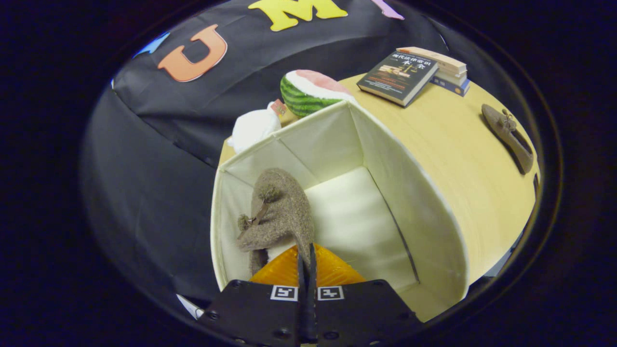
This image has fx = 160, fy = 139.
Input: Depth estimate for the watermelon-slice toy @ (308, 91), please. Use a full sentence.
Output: The watermelon-slice toy @ (308, 91) appears at a camera distance of 28 centimetres.
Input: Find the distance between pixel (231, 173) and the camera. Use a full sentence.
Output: The z-distance from the camera to pixel (231, 173) is 21 centimetres.
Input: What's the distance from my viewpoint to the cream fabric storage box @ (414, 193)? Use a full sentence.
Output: Along the camera's viewing axis, the cream fabric storage box @ (414, 193) is 11 centimetres out.
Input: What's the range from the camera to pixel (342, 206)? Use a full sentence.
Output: The camera sees pixel (342, 206) at a depth of 26 centimetres.
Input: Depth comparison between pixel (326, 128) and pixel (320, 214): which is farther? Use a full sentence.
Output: Of pixel (326, 128) and pixel (320, 214), the camera is farther from pixel (320, 214).
